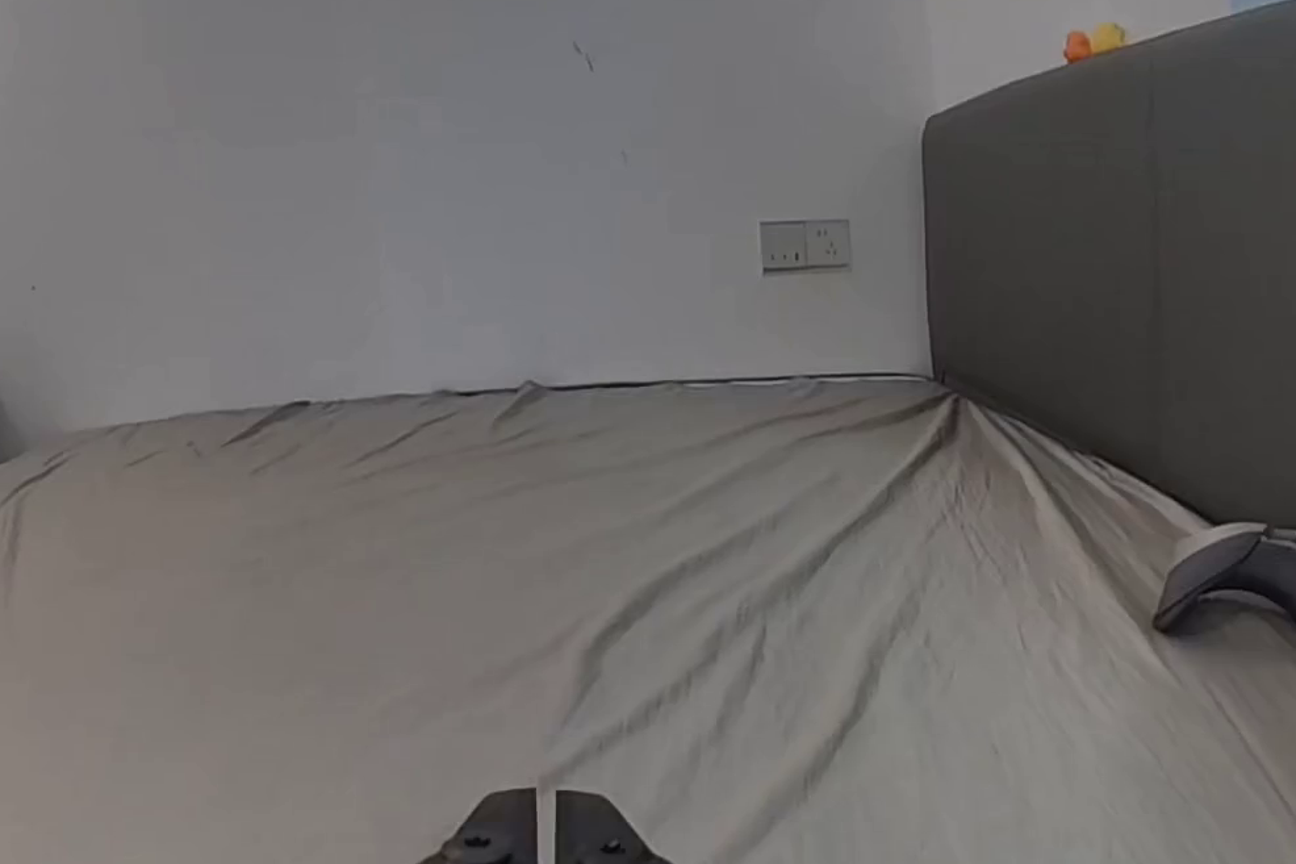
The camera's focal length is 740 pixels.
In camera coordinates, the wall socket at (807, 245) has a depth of 130.6 cm.
